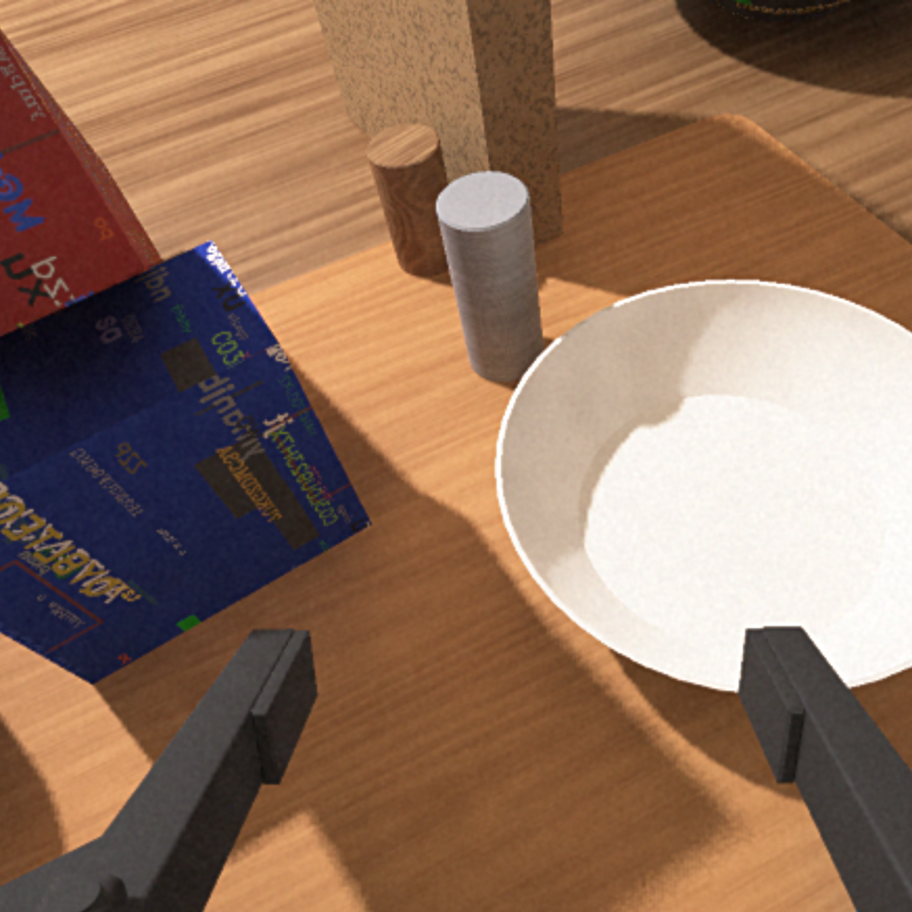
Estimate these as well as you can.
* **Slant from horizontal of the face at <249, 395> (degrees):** 90
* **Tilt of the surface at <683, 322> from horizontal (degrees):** 58
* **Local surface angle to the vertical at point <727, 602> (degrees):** 90
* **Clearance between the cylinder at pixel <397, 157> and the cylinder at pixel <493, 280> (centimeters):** 3.5
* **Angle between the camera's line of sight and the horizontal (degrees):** 52
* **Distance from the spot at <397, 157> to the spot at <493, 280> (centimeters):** 6.5
